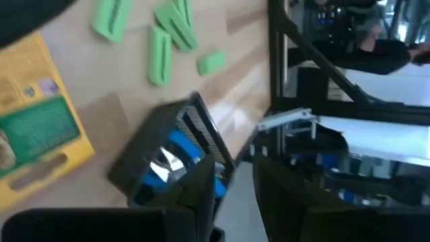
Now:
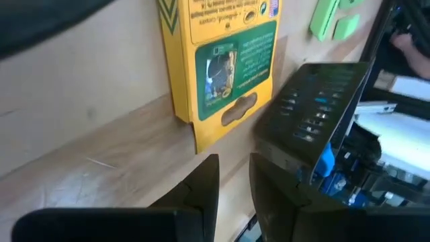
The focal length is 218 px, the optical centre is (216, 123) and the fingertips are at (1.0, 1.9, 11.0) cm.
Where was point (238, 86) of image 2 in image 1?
[26, 155]
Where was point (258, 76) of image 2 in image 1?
[60, 140]
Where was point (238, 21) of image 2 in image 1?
out of view
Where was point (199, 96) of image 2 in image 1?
out of view
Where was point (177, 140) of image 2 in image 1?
out of view
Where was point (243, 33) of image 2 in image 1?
[8, 116]
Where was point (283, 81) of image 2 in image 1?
[135, 125]
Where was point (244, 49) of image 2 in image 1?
[18, 127]
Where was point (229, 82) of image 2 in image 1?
[7, 156]
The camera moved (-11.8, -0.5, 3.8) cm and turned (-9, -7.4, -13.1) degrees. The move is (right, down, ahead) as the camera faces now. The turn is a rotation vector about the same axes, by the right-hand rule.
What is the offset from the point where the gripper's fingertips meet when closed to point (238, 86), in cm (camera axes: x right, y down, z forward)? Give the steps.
Match in image 1: (26, 155)
Lens distortion: small
With the camera's turn undone = (26, 155) rotated by (9, 7.4, 13.1) degrees = (72, 83)
Shift in x = 72 − 238 = -166 px
Pixels from centre = 72 − 216 = -144 px
Depth = (focal length × move right − pixels from centre × move ahead) / shift = (218 × (-11.8) − (-144) × 3.8) / (-166) = (-2572.4 − (-547.2)) / (-166) = -2025.2 / (-166) = 12.2 cm
Right of the camera = (x − centre x) × depth / focal length = (238 − 216) × 12.2 / 218 = 1.2 cm
Down from the camera = (y − centre y) × depth / focal length = (86 − 123) × 12.2 / 218 = -2.1 cm
From the fingertips = (right, down, depth) − fingertips = (1.2, -2.1, 12.2) − (1.0, 1.9, 11.0) = (0.2, -4.0, 1.2) cm
Is that point where the fingertips would close? no
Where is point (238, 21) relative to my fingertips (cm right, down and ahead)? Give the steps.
Match in image 1: out of view, so can't triangulate
Estimated depth ≈ 9.4 cm
Right of the camera = (x − centre x) × depth / focal length = (238 − 216) × 9.4 / 218 = 0.9 cm
Down from the camera = (y − centre y) × depth / focal length = (21 − 123) × 9.4 / 218 = -4.4 cm
From the fingertips = (right, down, depth) − fingertips = (0.9, -4.4, 9.4) − (1.0, 1.9, 11.0) = (-0.1, -6.3, -1.6) cm
Is that point where the fingertips would close? no
